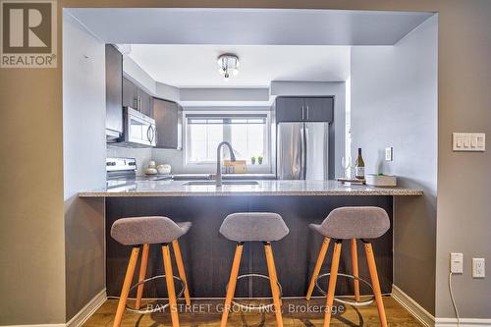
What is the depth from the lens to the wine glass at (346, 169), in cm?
244.2
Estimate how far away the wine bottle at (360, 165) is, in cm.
228.5
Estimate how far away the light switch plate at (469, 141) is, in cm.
161.2
